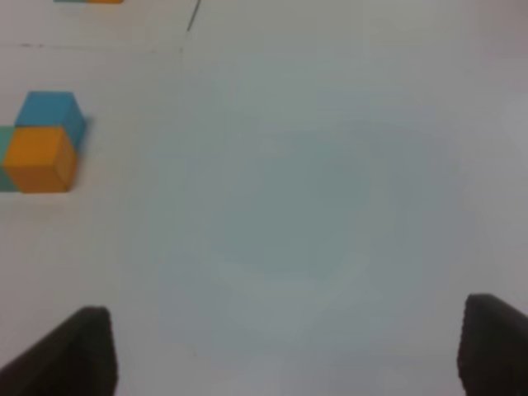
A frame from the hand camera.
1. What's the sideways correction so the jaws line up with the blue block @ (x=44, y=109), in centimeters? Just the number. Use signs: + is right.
-18.7
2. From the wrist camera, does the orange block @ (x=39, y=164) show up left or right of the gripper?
left
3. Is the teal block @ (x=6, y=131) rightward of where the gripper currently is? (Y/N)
N
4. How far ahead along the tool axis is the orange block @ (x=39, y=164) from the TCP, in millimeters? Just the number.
299
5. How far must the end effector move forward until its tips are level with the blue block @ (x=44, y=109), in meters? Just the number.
0.352
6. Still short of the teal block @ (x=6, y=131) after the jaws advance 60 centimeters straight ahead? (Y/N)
N
